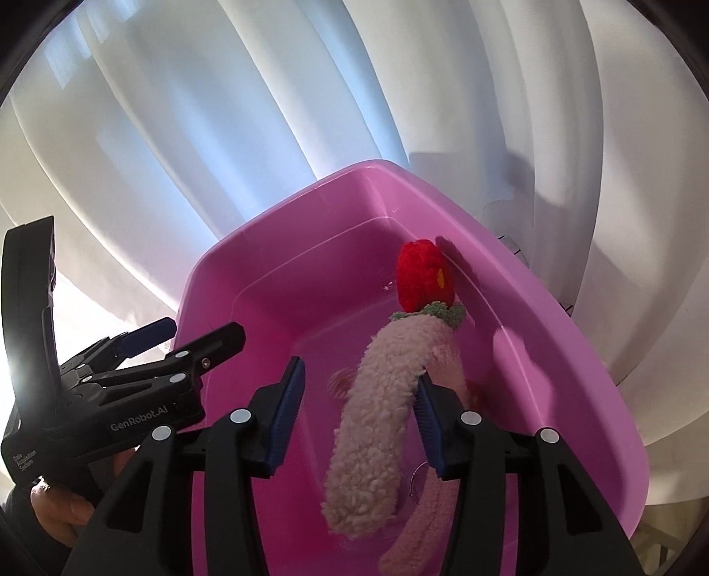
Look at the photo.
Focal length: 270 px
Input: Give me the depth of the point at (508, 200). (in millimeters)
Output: approximately 313mm
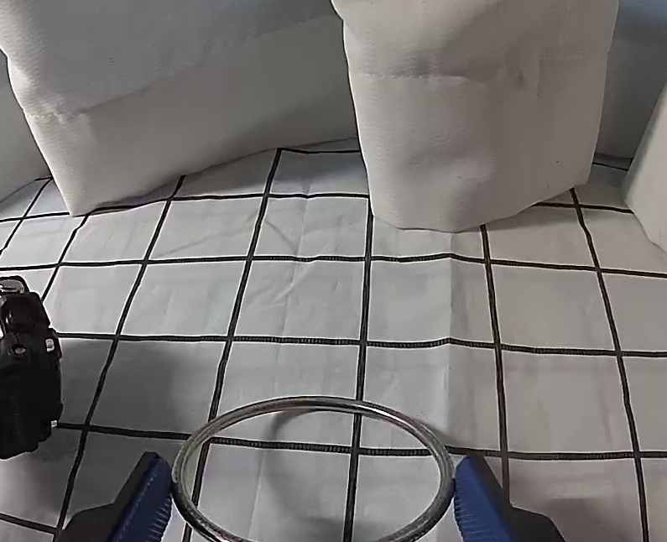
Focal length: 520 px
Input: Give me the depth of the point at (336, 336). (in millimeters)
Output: approximately 177mm
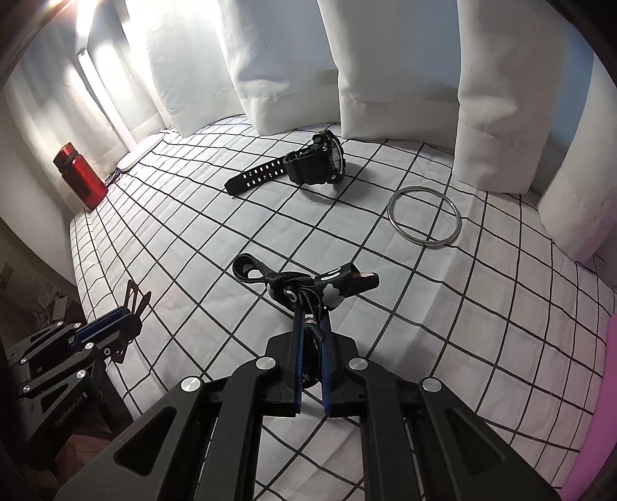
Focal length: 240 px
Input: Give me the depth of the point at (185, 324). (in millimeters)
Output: approximately 183mm
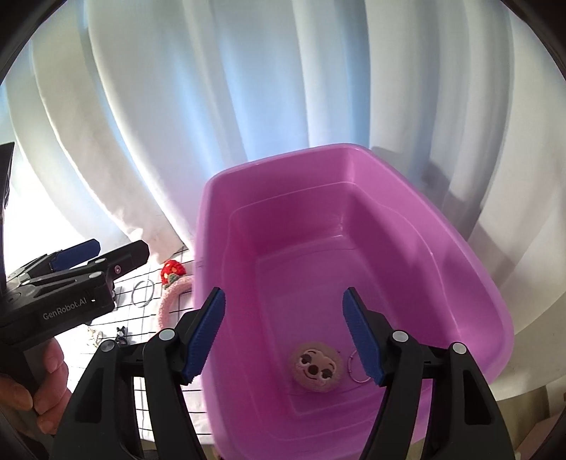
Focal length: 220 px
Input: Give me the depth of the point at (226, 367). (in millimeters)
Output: approximately 147mm
